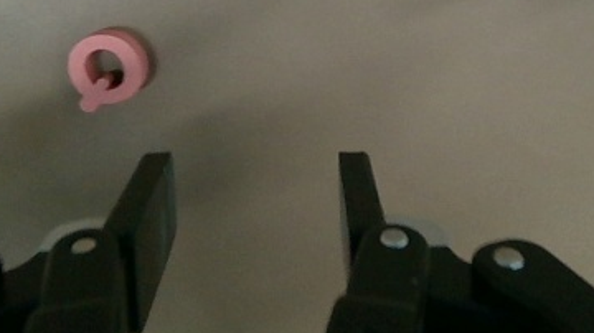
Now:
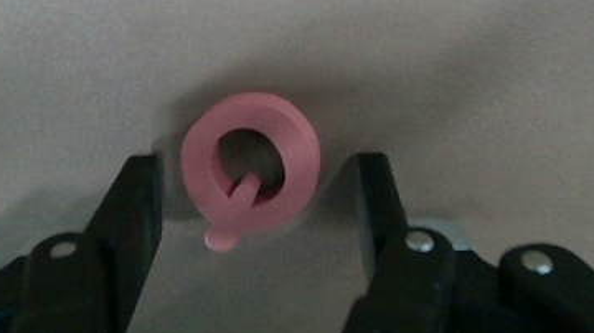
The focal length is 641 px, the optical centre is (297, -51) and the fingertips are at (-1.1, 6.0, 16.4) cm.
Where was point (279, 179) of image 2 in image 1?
[123, 77]
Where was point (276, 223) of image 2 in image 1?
[120, 98]
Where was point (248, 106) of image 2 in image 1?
[103, 38]
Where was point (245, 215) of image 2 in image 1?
[102, 93]
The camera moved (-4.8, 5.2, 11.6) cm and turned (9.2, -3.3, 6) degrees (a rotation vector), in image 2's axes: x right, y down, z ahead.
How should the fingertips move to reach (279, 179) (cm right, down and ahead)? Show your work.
In image 1: (123, 77)
Lens distortion: small
With the camera's turn undone = (123, 77) rotated by (-9.2, 3.3, -6) degrees = (175, 202)
Parallax in x = 175 − 279 = -104 px
Pixels from centre = 175 − 297 = -122 px
Depth = (focal length × move right − pixels from centre × move ahead) ÷ parallax = (641 × (-4.8) − (-122) × 11.6) ÷ (-104) = (-3076.8 − (-1415.2)) ÷ (-104) = -1661.6 ÷ (-104) = 16.0 cm
Right of the camera = (x − centre x) × depth ÷ focal length = (279 − 297) × 16.0 ÷ 641 = -0.4 cm
Down from the camera = (y − centre y) × depth ÷ focal length = (179 − (-51)) × 16.0 ÷ 641 = 5.7 cm
From the fingertips = (right, down, depth) − fingertips = (-0.4, 5.7, 16.0) − (-1.1, 6.0, 16.4) = (0.7, -0.3, -0.4) cm
Would closing now pinch that exact spot? yes
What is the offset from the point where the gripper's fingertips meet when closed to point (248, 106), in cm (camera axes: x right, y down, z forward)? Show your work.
In image 1: (103, 38)
Lens distortion: small
With the camera's turn undone = (103, 38) rotated by (-9.2, 3.3, -6) degrees = (152, 163)
Parallax in x = 152 − 248 = -96 px
Pixels from centre = 152 − 297 = -145 px
Depth = (focal length × move right − pixels from centre × move ahead) ÷ parallax = (641 × (-4.8) − (-145) × 11.6) ÷ (-96) = (-3076.8 − (-1682)) ÷ (-96) = -1394.8 ÷ (-96) = 14.5 cm
Right of the camera = (x − centre x) × depth ÷ focal length = (248 − 297) × 14.5 ÷ 641 = -1.1 cm
Down from the camera = (y − centre y) × depth ÷ focal length = (106 − (-51)) × 14.5 ÷ 641 = 3.6 cm
From the fingertips = (right, down, depth) − fingertips = (-1.1, 3.6, 14.5) − (-1.1, 6.0, 16.4) = (0.0, -2.4, -1.9) cm
Would closing now pinch that exact spot? no
